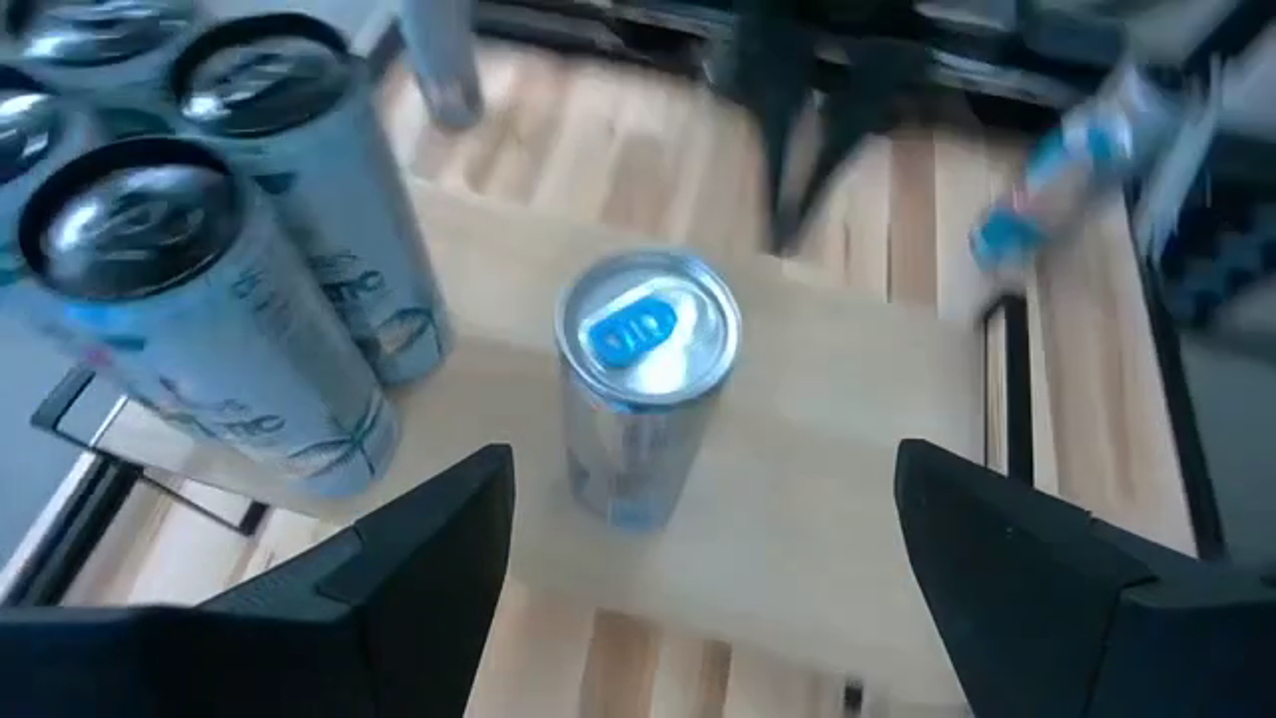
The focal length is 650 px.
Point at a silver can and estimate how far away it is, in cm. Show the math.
Position in the image: (453, 78)
Edge pixels: (413, 66), (475, 60)
Size in the image = √((475 − 413)² + (66 − 60)²) = 62 px
Real size ≈ 5.3 cm
Depth = focal length × real size ÷ size in the image = 650 × 5.3 ÷ 62 = 55.6 cm
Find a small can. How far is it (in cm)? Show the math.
Position in the image: (648, 312)
Edge pixels: (565, 389), (718, 389)
Size in the image = 718 − 565 = 153 px
Real size ≈ 4.3 cm
Depth = focal length × real size ÷ size in the image = 650 × 4.3 ÷ 153 = 18.3 cm
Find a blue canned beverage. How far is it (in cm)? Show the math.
Position in the image: (1113, 132)
Edge pixels: (1041, 142), (1092, 200)
Size in the image = √((1092 − 1041)² + (200 − 142)²) = 77 px
Real size ≈ 5.8 cm
Depth = focal length × real size ÷ size in the image = 650 × 5.8 ÷ 77 = 49.0 cm
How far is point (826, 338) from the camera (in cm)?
34.5
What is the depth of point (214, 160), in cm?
16.8
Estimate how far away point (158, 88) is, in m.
0.18
